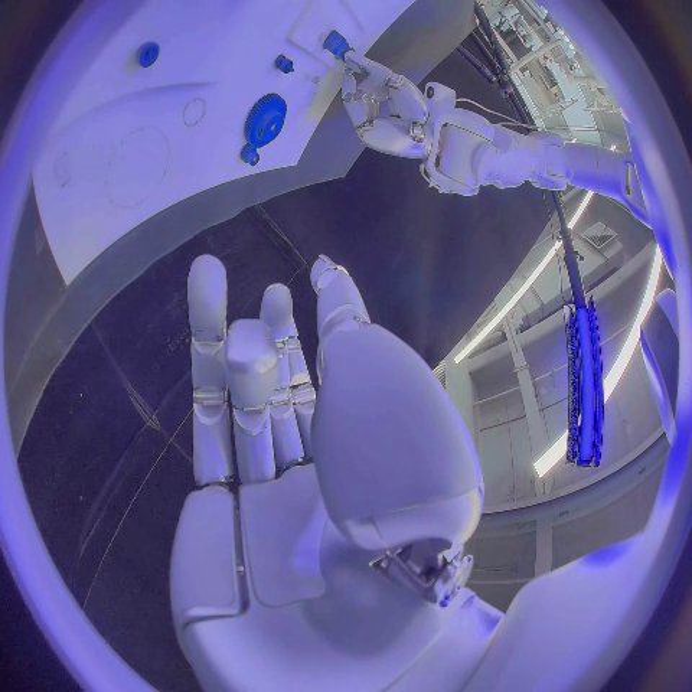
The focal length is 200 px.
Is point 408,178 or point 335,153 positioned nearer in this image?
point 335,153

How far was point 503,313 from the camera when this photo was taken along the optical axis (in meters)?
1.819

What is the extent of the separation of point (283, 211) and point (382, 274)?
578 millimetres

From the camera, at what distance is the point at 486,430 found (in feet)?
7.404

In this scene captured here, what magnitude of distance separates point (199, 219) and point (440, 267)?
1112 millimetres

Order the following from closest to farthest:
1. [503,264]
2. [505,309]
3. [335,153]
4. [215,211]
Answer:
[215,211] < [335,153] < [503,264] < [505,309]

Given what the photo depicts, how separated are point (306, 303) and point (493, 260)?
113.7cm

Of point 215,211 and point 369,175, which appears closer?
point 215,211

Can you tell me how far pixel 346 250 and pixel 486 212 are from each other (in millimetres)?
830

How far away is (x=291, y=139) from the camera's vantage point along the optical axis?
0.803ft

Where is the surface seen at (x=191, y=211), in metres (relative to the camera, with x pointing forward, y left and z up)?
(0.181, 0.188, 0.136)

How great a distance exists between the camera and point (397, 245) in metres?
0.942

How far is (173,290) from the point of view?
540 millimetres

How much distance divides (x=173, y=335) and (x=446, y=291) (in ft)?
4.390

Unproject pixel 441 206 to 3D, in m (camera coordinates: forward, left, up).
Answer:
(0.828, -0.533, 0.576)

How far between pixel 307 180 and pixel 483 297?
118.9 cm

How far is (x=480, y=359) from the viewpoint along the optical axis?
2.380 meters

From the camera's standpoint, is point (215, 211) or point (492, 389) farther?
point (492, 389)

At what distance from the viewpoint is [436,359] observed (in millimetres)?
1270

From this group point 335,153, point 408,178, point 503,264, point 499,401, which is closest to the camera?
point 335,153

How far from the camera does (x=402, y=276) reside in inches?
40.01

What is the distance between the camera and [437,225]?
2.876 ft

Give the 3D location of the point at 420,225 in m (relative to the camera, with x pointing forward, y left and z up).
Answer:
(0.885, -0.421, 0.498)
